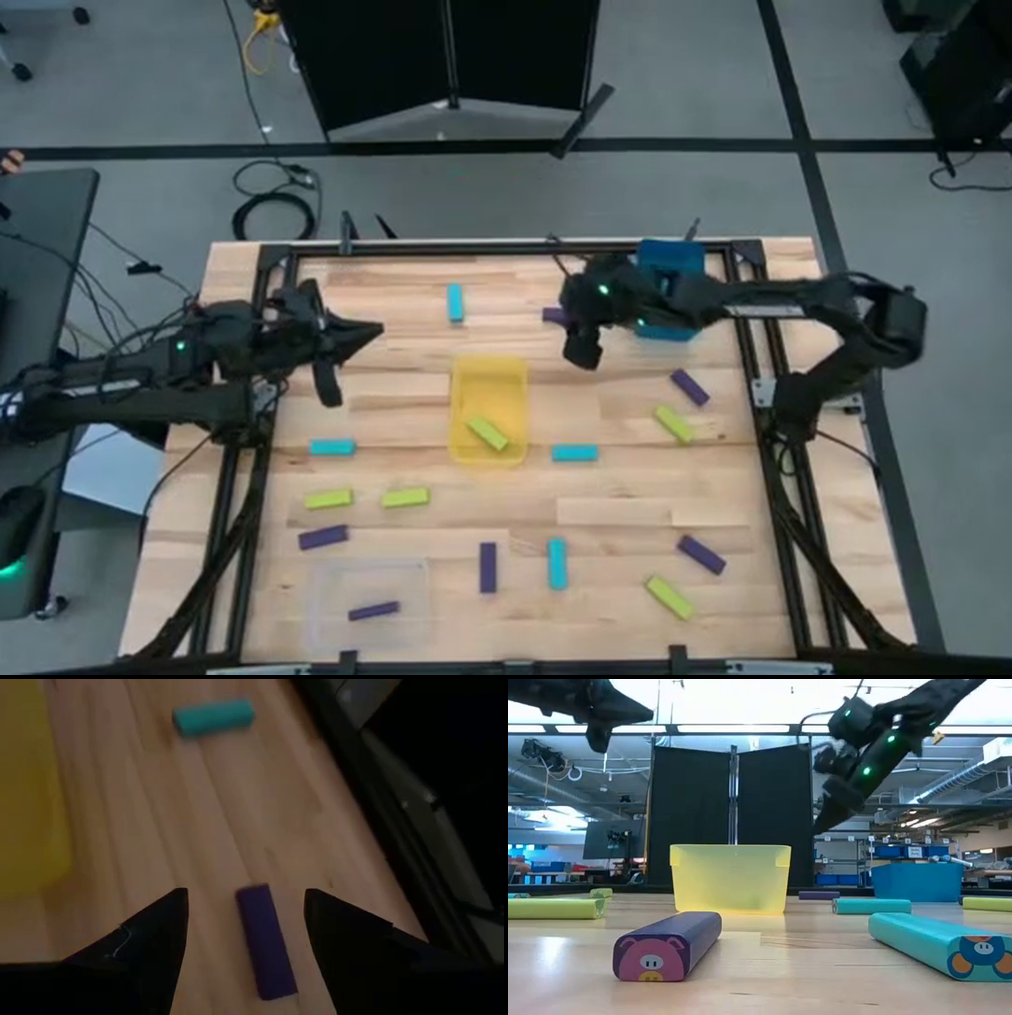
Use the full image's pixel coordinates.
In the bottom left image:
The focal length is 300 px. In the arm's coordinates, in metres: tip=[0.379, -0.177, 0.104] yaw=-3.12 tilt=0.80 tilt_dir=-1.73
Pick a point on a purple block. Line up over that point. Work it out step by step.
Purple block: at (265, 942)
Where the gripper would land: (204, 941)
Error right in the picture ≈ 0.041 m
Error up in the picture ≈ -0.001 m
Picture right, in the arm's axes = (cos(yaw), sin(yaw)) = (cos(-3.12), sin(-3.12)) = (-1.000, -0.022)
Picture up, in the arm's axes = (-sin(yaw), cos(yaw)) = (0.022, -1.000)
Move = error right * picture right + error up * picture up = 0.041 * (-1.000, -0.022) + (-0.001) * (0.022, -1.000) = (-0.041, 0.000) m
Target = tip + move = (0.379, -0.177) + (-0.041, 0.000) = (0.338, -0.177) m
Length of the move = sqrt((-0.041)^2 + 0.000^2) = 0.041 m
Lined up already (within 0.02 m)? 0.041 >= 0.02, so no
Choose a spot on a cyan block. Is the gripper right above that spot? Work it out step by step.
Cyan block: at (213, 716)
Where the gripper would land: (204, 941)
Error right in the picture ≈ 0.001 m
Error up in the picture ≈ 0.197 m
Picture right, in the arm's axes = (cos(yaw), sin(yaw)) = (cos(-3.12), sin(-3.12)) = (-1.000, -0.022)
Picture up, in the arm's axes = (-sin(yaw), cos(yaw)) = (0.022, -1.000)
Move = error right * picture right + error up * picture up = 0.001 * (-1.000, -0.022) + 0.197 * (0.022, -1.000) = (0.003, -0.197) m
Target = tip + move = (0.379, -0.177) + (0.003, -0.197) = (0.382, -0.374) m
Length of the move = sqrt(0.003^2 + (-0.197)^2) = 0.197 m
Lined up (within 0.02 m)? 0.197 >= 0.02, so no
